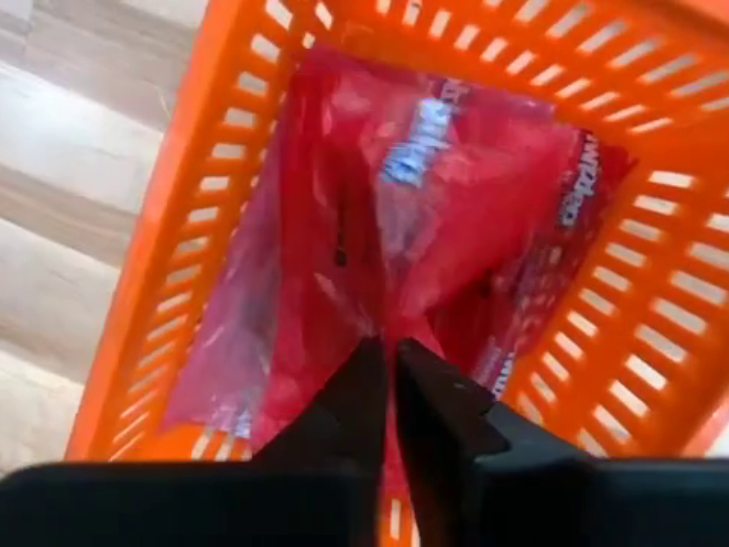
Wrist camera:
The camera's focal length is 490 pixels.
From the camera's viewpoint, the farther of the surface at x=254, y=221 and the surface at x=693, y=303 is the surface at x=254, y=221.
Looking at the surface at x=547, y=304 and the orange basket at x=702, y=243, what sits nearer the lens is the orange basket at x=702, y=243.
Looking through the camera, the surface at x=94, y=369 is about 10.3 cm away.
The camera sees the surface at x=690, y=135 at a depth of 11.1 cm.
